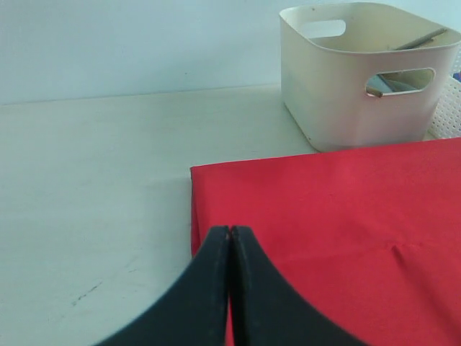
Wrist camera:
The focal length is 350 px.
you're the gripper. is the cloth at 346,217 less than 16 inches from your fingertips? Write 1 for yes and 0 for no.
1
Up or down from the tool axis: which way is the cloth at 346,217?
down
